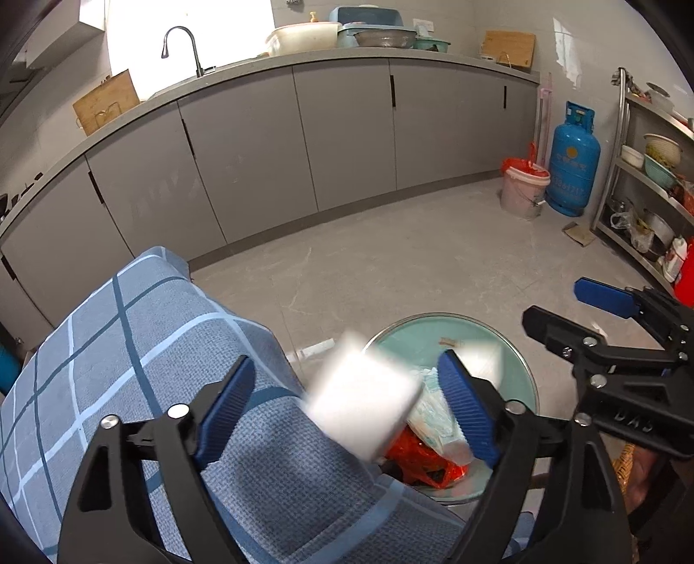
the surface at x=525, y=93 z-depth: 41.6 in.
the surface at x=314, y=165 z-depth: 39.4 in.
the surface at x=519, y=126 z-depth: 48.0 in.
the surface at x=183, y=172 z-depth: 31.3 in.
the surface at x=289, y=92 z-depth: 30.2 in.
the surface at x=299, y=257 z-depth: 41.7 in.
